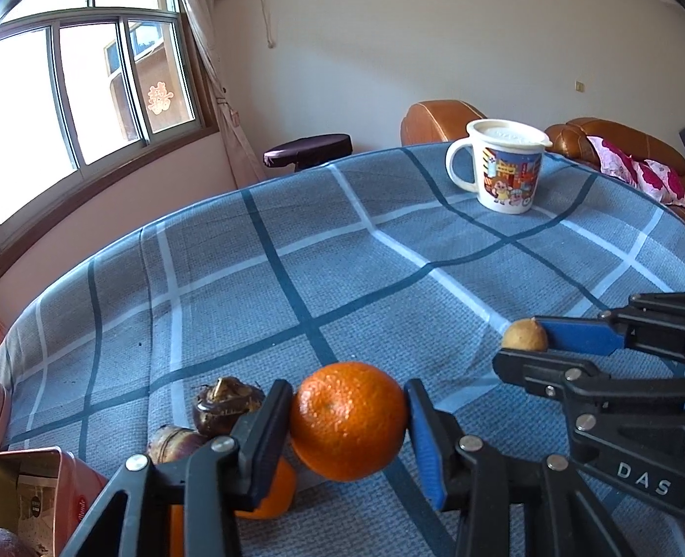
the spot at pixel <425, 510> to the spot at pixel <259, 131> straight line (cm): 260.6
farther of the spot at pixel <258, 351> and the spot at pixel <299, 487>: spot at pixel <258, 351>
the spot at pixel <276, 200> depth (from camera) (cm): 31.2
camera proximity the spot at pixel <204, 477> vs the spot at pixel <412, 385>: spot at pixel <204, 477>
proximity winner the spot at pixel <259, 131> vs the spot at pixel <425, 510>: spot at pixel <425, 510>
